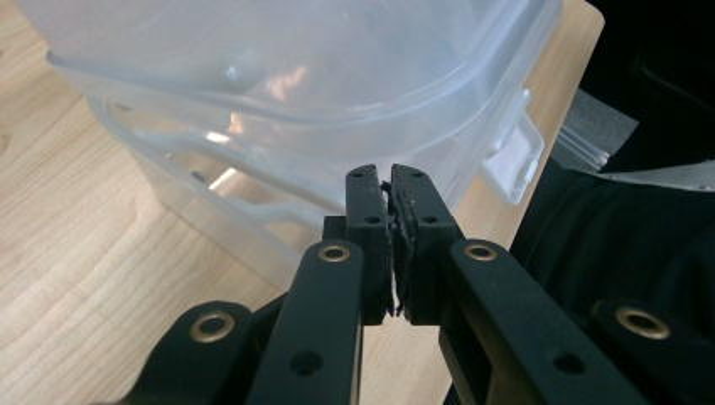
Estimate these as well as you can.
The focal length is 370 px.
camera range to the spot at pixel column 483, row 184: 33.3 cm
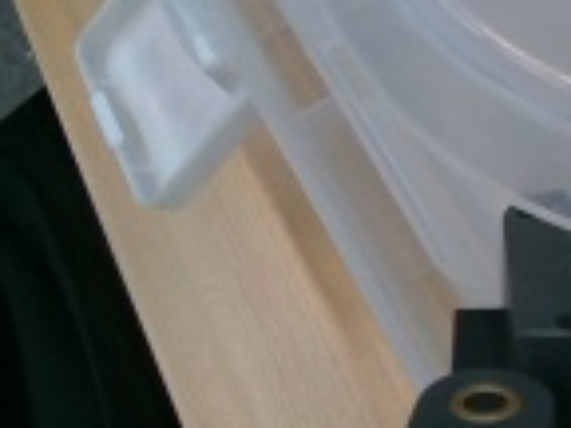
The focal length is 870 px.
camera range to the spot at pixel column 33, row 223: 36.1 cm
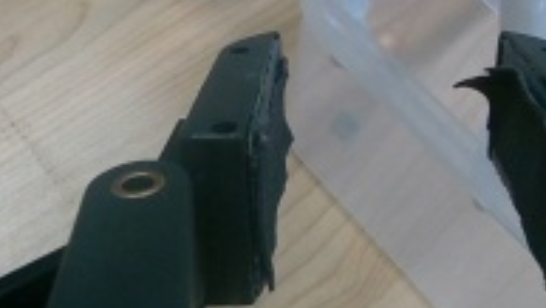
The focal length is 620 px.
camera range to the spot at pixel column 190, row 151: 8.2 cm
